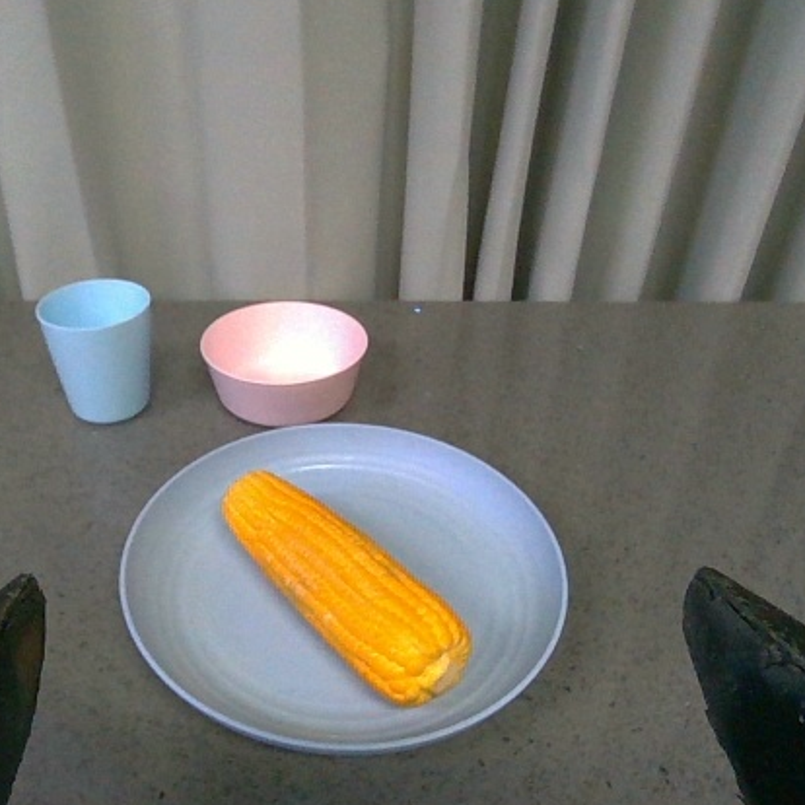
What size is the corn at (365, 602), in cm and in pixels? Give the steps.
Physical size: about 15.0 cm
Opposite edges: (241, 478), (450, 687)
Size in the image = sqrt((450 - 241)^2 + (687 - 478)^2) = 296 px
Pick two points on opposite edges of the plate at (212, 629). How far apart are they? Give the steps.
Physical size: about 21.6 cm
Opposite edges: (121, 589), (566, 589)
Size in the image = 566 - 121 = 445 px
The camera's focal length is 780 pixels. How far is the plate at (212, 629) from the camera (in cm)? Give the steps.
Distance from the camera = focal length * physical size / size in the image = 780 * 21.6 / 445 = 37.9 cm
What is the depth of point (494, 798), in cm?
31.5
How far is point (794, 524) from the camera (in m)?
0.454
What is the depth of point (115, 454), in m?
0.515
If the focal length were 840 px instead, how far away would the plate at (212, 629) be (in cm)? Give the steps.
Distance from the camera = focal length * physical size / size in the image = 840 * 21.6 / 445 = 40.8 cm
